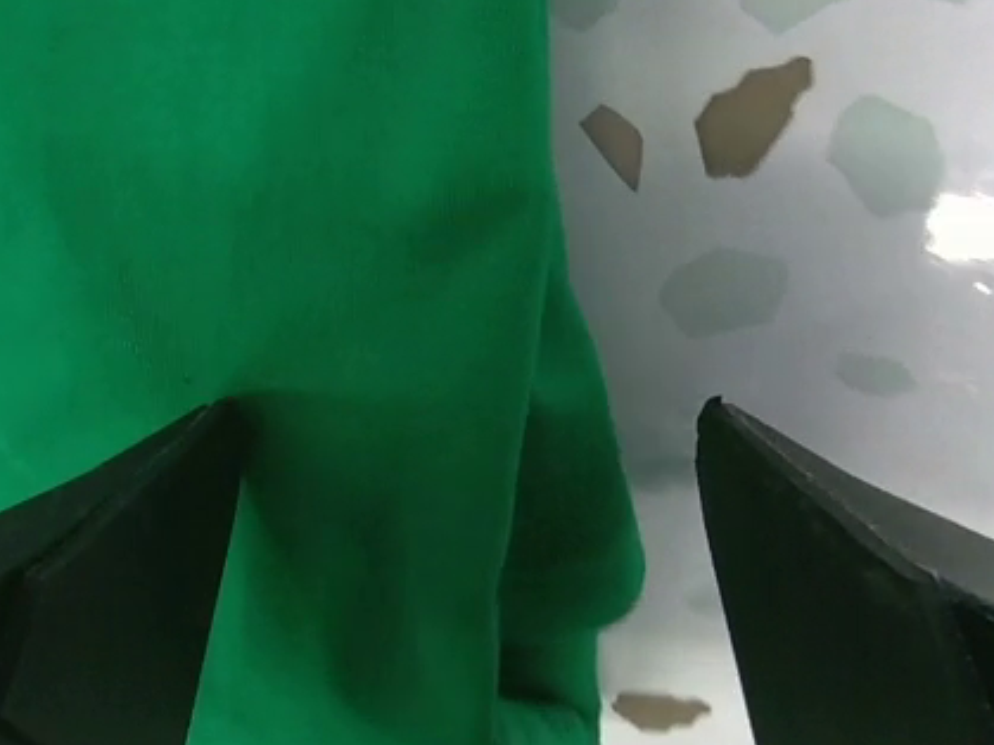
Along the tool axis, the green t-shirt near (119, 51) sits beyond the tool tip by 1.2 inches.
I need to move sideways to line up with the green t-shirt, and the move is 1.9 inches left.
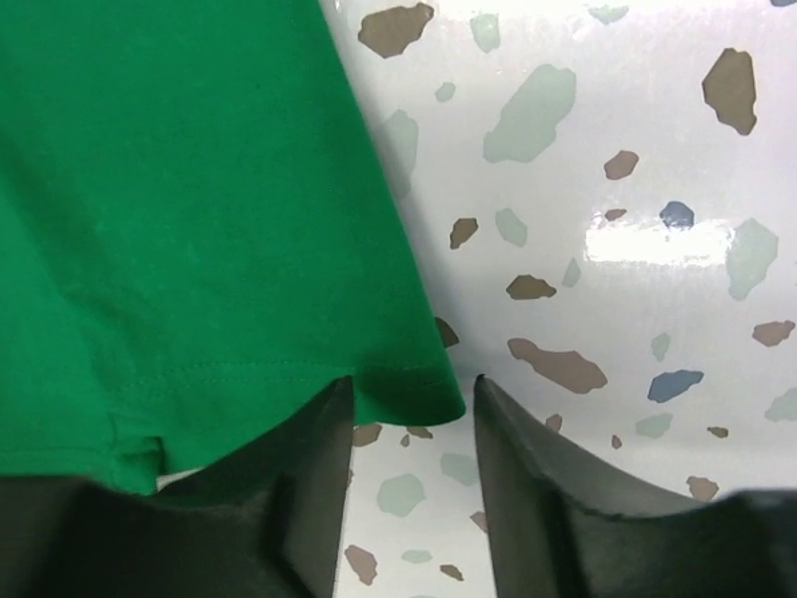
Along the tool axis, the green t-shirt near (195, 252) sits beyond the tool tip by 1.4 inches.
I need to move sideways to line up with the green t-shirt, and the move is 2.6 inches left.
